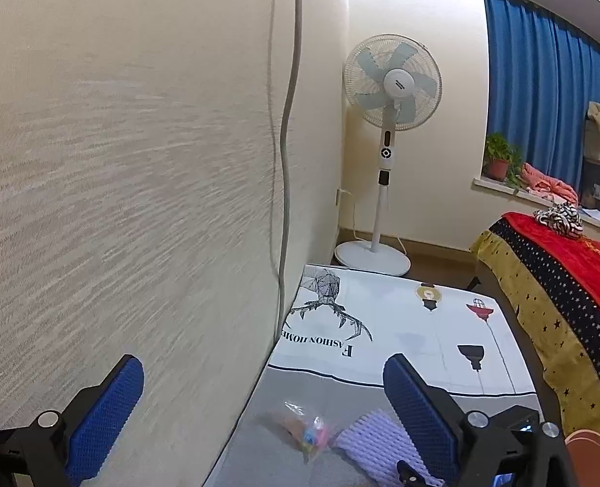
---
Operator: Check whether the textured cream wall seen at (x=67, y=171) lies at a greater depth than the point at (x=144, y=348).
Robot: no
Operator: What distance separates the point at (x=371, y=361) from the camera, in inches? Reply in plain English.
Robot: It's 17.4 inches away.
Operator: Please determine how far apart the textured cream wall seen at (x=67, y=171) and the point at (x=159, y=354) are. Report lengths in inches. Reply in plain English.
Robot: They're about 4.8 inches apart.
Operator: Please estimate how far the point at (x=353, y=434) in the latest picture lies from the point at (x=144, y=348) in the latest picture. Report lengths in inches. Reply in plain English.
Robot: About 11.0 inches.
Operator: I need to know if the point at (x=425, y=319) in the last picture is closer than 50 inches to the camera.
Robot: yes
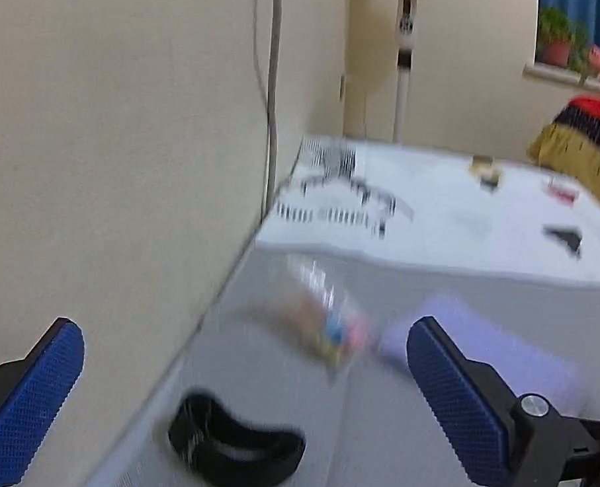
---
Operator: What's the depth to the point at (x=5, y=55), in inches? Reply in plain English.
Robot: 3.3 inches or so.
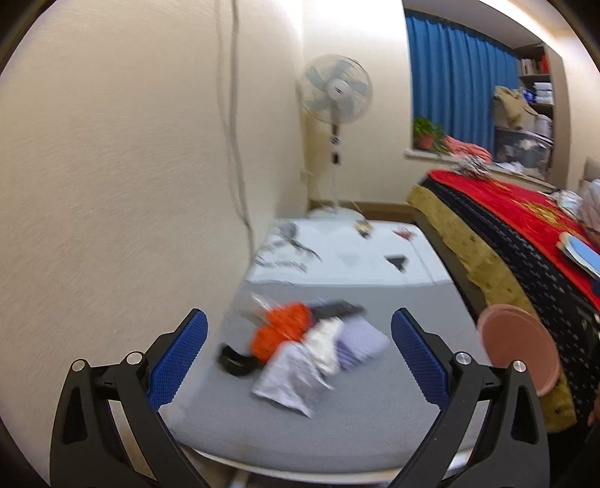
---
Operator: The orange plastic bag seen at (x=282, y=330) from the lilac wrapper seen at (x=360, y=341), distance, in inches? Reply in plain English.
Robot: Around 4.6 inches, point to point.
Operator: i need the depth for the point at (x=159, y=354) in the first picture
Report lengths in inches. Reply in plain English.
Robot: Roughly 6.3 inches from the viewpoint.
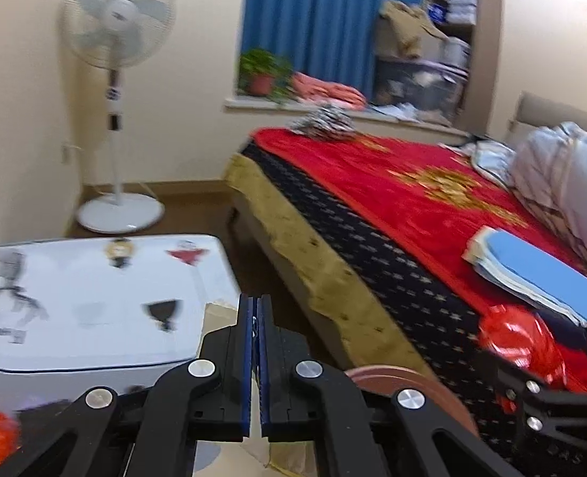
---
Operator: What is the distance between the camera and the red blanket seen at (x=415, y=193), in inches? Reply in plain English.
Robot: The red blanket seen at (x=415, y=193) sits about 27.5 inches away.
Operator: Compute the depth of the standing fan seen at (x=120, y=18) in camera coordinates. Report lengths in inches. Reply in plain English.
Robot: Roughly 32.7 inches.
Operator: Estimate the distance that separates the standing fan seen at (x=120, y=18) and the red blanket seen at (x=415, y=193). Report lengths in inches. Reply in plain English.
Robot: 43.1 inches or so.
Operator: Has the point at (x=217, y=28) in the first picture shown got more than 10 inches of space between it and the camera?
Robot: no
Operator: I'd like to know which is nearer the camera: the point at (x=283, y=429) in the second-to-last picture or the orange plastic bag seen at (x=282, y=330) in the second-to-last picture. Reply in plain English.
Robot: The point at (x=283, y=429) in the second-to-last picture is closest.
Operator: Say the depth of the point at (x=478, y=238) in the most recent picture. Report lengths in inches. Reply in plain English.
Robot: The camera is 17.3 inches from the point at (x=478, y=238) in the most recent picture.
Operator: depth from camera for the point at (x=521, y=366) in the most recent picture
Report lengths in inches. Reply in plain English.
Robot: I'd say 5.8 inches.
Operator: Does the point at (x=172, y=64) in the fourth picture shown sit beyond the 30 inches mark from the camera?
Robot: yes
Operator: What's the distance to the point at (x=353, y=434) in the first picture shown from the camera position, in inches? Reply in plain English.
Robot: Its depth is about 12.0 inches.
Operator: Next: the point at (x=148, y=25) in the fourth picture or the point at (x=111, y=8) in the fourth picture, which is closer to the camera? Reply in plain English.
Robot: The point at (x=111, y=8) in the fourth picture, I think.
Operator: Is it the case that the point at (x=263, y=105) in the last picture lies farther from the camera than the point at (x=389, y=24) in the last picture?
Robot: no
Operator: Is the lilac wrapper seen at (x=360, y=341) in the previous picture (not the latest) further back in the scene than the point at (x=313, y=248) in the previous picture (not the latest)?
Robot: no
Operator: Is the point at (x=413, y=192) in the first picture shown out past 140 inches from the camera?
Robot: no
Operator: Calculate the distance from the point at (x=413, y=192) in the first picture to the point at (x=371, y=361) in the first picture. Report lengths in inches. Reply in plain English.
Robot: My estimate is 51.5 inches.
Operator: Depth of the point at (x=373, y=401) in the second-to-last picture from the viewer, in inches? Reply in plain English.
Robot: Its depth is about 9.8 inches.
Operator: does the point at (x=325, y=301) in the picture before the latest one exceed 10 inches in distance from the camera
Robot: yes
